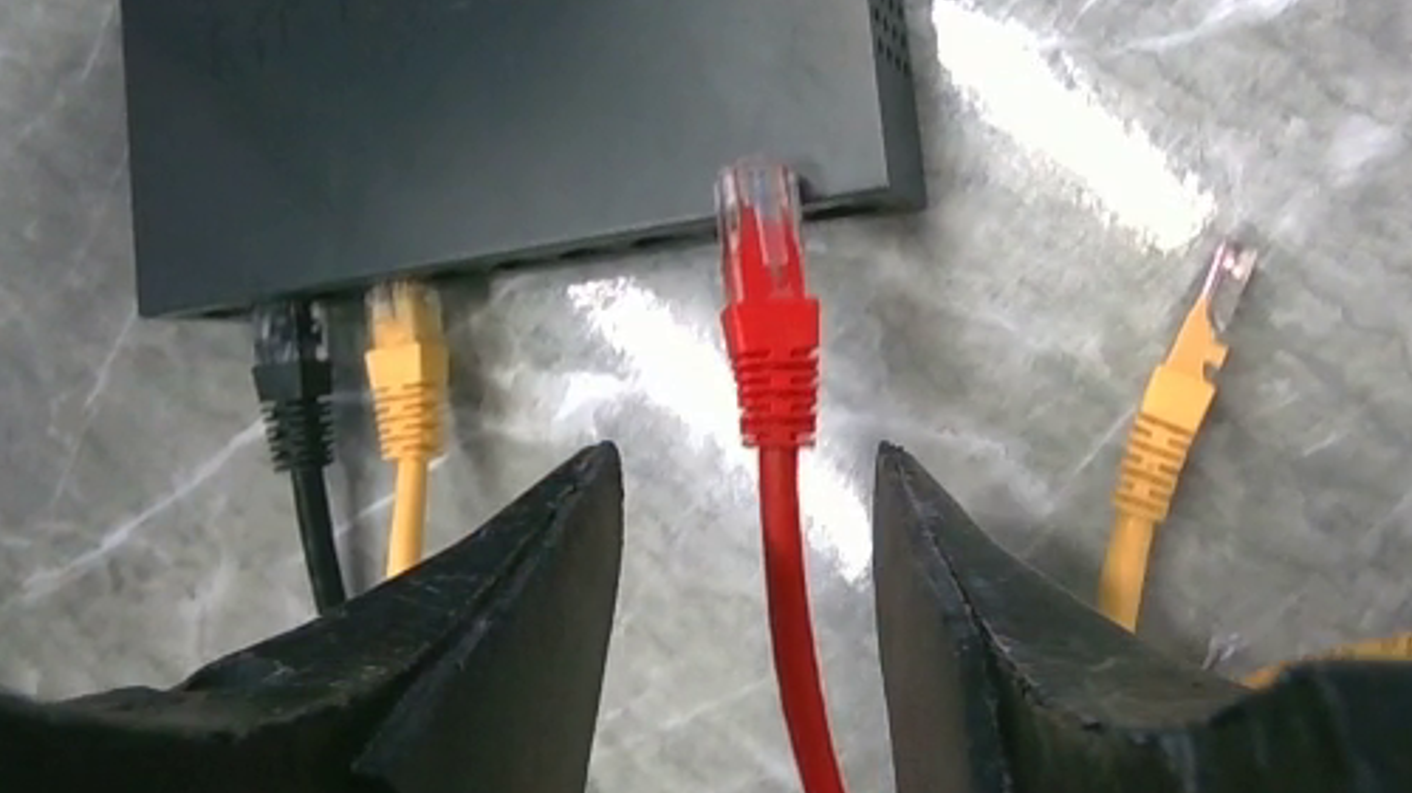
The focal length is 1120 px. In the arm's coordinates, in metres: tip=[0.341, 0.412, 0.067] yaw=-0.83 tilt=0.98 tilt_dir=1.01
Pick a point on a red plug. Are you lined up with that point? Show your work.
Red plug: pixel (766, 275)
Where the gripper would land if it went straight down: (768, 471)
Offset right in the image ≈ -0.001 m
Offset up in the image ≈ 0.028 m
Image right, in the arm's axes = (cos(yaw), sin(yaw)) = (cos(-0.83), sin(-0.83)) = (0.675, -0.738)
Image up, in the arm's axes = (-sin(yaw), cos(yaw)) = (0.738, 0.675)
Move = offset right × image right + offset up × image up = -0.001 × (0.675, -0.738) + 0.028 × (0.738, 0.675) = (0.020, 0.020) m
New position = tip + move = (0.341, 0.412) + (0.020, 0.020) = (0.361, 0.432) m
Length of the move = √(0.020² + 0.020²) = 0.028 m
Lined up (within 0.02 m)? 0.028 ≥ 0.02, so no
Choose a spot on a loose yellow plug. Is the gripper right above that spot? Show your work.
Loose yellow plug: pixel (1184, 388)
Where the gripper would land if it went straight down: (768, 471)
Offset right in the image ≈ 0.055 m
Offset up in the image ≈ 0.012 m
Image right, in the arm's axes = (cos(yaw), sin(yaw)) = (cos(-0.83), sin(-0.83)) = (0.675, -0.738)
Image up, in the arm's axes = (-sin(yaw), cos(yaw)) = (0.738, 0.675)
Move = offset right × image right + offset up × image up = 0.055 × (0.675, -0.738) + 0.012 × (0.738, 0.675) = (0.046, -0.032) m
New position = tip + move = (0.341, 0.412) + (0.046, -0.032) = (0.387, 0.380) m
Length of the move = √(0.046² + (-0.032)²) = 0.056 m
Lined up (within 0.02 m)? 0.056 ≥ 0.02, so no
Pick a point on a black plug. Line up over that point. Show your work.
Black plug: pixel (286, 359)
Where the gripper would land if it went straight down: (768, 471)
Offset right in the image ≈ -0.113 m
Offset up in the image ≈ 0.018 m
Image right, in the arm's axes = (cos(yaw), sin(yaw)) = (cos(-0.83), sin(-0.83)) = (0.675, -0.738)
Image up, in the arm's axes = (-sin(yaw), cos(yaw)) = (0.738, 0.675)
Move = offset right × image right + offset up × image up = -0.113 × (0.675, -0.738) + 0.018 × (0.738, 0.675) = (-0.063, 0.096) m
New position = tip + move = (0.341, 0.412) + (-0.063, 0.096) = (0.278, 0.508) m
Length of the move = √((-0.063)² + 0.096²) = 0.115 m
Already lined up (within 0.02 m)? 0.115 ≥ 0.02, so no
